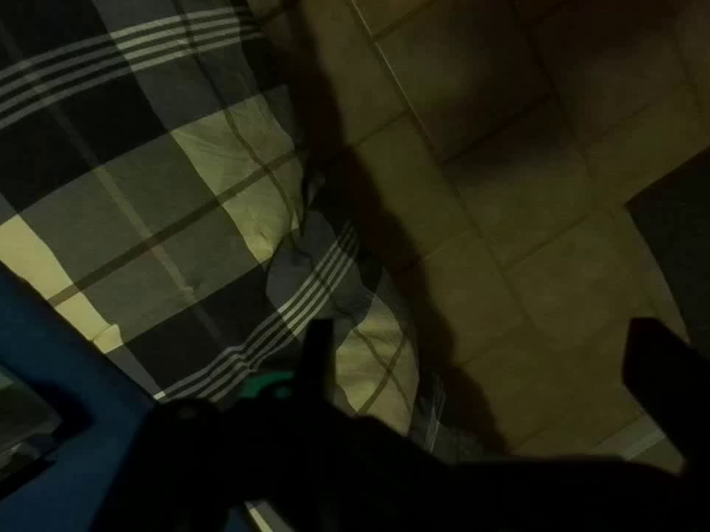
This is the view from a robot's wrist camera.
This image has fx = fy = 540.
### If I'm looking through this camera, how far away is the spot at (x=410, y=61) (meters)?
1.044 m

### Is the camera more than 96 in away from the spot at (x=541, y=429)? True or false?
false

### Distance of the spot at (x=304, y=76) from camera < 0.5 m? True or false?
false

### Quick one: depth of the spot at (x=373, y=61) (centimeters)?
103.9 cm

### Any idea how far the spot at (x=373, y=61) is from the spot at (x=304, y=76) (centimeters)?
13.5 cm

